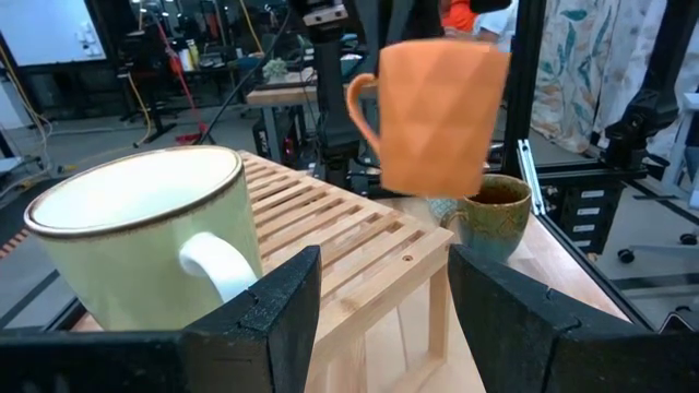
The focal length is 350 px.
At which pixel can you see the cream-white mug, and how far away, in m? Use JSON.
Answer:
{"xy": [143, 246], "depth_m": 0.143}

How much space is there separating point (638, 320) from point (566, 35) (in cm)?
405.7

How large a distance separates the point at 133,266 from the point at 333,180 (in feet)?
1.868

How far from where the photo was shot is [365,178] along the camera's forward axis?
0.741 m

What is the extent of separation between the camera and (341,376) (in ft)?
1.286

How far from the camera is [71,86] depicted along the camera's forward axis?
443.9cm

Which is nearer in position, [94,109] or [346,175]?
[346,175]

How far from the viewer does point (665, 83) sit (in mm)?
623

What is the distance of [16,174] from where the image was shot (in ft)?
11.590

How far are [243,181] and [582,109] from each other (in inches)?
163.13

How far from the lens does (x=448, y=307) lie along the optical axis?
14.16 inches

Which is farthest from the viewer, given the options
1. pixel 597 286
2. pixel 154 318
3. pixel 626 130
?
pixel 626 130

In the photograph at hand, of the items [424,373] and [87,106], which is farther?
[87,106]

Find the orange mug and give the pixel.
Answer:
[430, 115]

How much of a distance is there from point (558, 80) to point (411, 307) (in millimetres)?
4132

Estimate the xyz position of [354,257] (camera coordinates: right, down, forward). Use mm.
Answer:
(2, 50, 310)

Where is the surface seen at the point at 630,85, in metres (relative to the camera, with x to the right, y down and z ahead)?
(2.114, -0.870, 2.655)

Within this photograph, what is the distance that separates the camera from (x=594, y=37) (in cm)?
313.7

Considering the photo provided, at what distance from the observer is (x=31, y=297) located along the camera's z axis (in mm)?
2000
